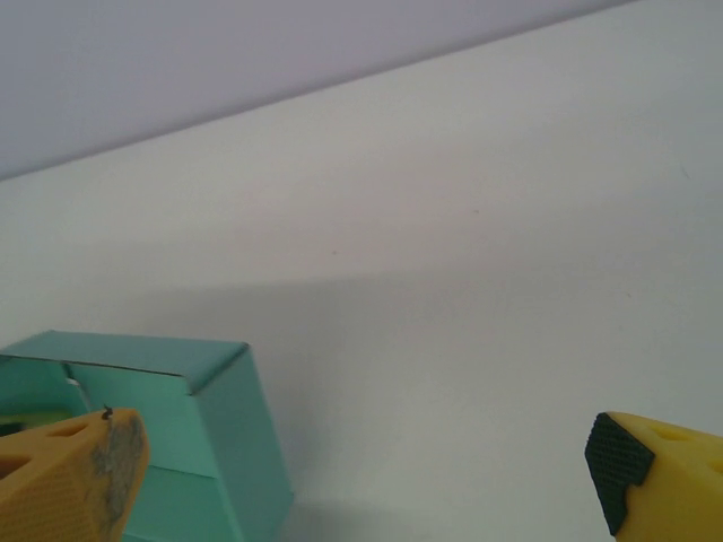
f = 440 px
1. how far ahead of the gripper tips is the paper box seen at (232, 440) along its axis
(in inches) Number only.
3.6
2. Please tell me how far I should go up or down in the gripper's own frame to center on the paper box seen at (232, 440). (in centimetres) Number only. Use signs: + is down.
10.0
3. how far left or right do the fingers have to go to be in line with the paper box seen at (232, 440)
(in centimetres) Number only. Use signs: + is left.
6.7
